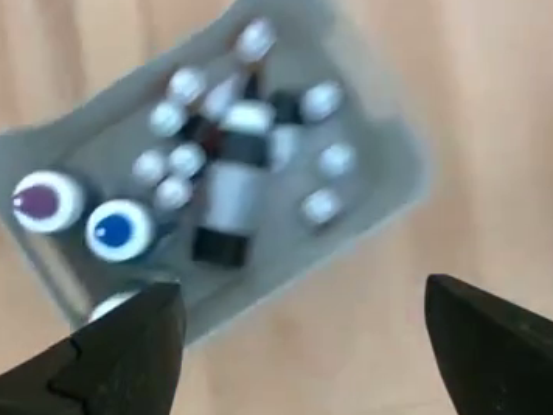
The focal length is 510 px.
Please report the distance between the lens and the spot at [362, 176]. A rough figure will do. roughly 13 in
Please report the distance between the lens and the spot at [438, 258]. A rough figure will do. roughly 13 in
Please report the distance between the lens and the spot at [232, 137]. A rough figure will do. roughly 12 in
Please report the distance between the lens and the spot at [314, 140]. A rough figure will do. roughly 13 in
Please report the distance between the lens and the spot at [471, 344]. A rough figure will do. roughly 3 in
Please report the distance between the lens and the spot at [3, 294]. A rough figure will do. roughly 12 in
